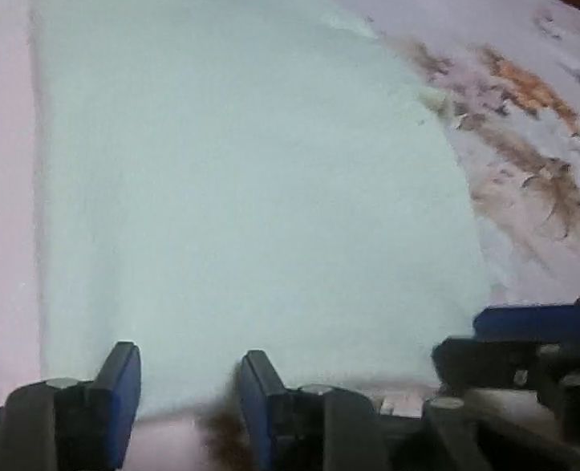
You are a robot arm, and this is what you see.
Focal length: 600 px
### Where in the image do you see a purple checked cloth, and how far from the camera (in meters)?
No purple checked cloth in this image.

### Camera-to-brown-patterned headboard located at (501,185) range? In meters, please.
Not in view.

### Length of the straight line joining the point at (414,315) and the cloth located at (241,175)? In meters, please.
0.080

